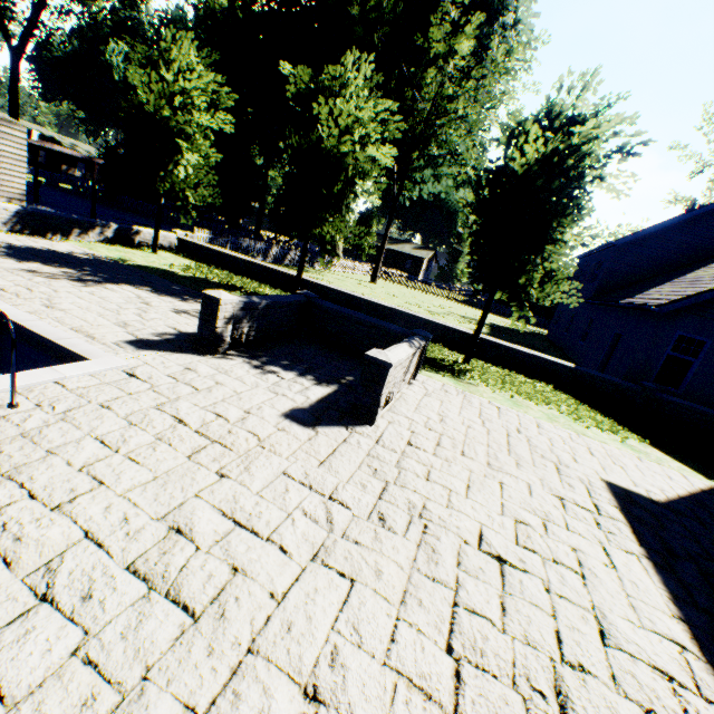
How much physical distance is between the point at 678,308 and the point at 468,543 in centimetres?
1376

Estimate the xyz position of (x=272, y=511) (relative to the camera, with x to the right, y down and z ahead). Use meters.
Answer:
(-0.77, 1.42, 3.27)

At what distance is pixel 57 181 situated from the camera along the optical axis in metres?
36.5

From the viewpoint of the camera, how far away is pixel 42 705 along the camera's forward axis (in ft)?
5.60

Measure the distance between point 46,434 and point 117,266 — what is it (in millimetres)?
9470

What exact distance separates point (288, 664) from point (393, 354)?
13.9 feet

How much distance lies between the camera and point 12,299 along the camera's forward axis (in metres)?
6.26

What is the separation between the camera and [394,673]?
2.27 m

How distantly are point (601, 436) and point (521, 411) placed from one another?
6.09 ft

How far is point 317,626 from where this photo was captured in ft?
7.91

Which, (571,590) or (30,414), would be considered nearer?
(571,590)

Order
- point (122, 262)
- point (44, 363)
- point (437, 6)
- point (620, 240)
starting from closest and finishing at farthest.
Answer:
point (44, 363) < point (122, 262) < point (620, 240) < point (437, 6)

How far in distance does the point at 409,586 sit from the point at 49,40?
100179 mm

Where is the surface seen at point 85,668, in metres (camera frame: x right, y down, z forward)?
(-1.43, 1.64, 1.88)

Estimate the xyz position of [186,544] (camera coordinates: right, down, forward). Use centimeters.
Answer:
(-129, 143, 272)

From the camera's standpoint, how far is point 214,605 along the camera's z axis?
2.36m

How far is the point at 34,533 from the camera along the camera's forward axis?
8.12ft

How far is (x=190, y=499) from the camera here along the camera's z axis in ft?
10.3

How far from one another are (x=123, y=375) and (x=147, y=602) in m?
3.44

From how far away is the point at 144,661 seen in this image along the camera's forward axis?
198 cm

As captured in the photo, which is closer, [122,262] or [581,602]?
[581,602]

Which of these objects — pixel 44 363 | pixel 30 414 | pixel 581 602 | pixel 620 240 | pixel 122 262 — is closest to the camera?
pixel 581 602

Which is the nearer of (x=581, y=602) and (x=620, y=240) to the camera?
(x=581, y=602)
